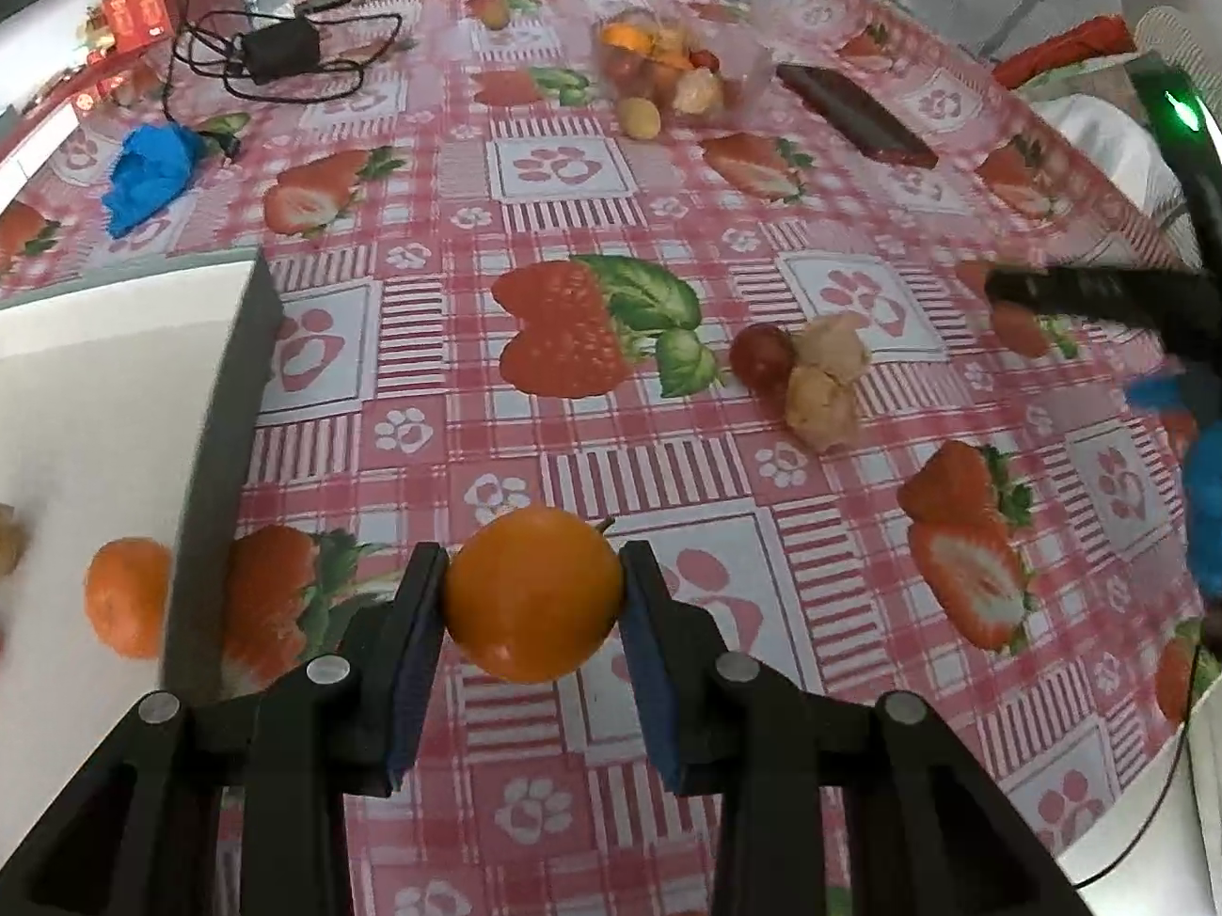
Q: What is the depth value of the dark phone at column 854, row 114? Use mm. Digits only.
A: 350
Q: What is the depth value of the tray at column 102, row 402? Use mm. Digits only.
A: 199
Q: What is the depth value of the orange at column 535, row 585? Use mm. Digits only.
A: 98
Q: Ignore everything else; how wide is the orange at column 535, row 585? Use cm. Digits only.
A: 3.4
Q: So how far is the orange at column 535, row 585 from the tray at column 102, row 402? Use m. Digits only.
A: 0.214
